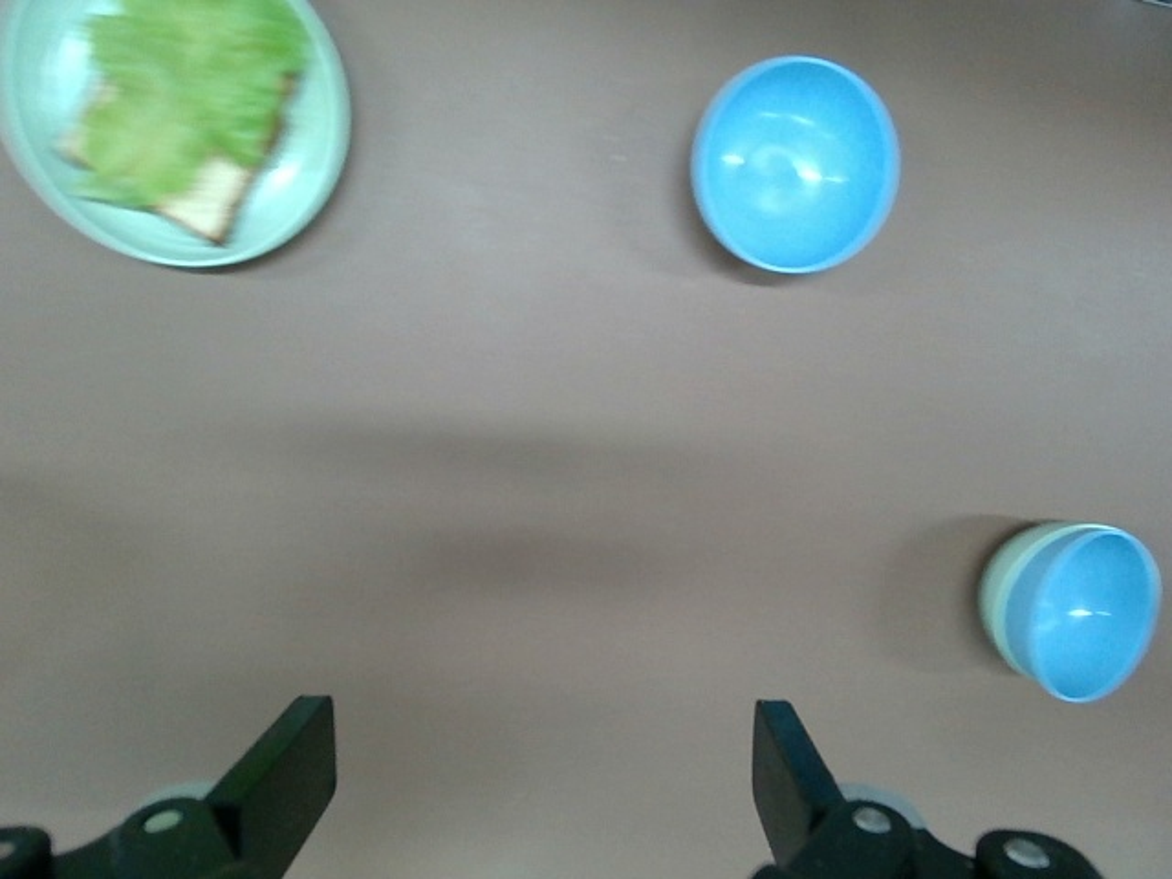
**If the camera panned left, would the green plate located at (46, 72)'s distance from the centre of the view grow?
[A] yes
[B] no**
B

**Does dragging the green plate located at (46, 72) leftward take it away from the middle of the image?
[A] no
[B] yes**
B

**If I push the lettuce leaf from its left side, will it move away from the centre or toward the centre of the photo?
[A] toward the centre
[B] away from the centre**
A

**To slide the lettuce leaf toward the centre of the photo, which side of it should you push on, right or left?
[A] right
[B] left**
B

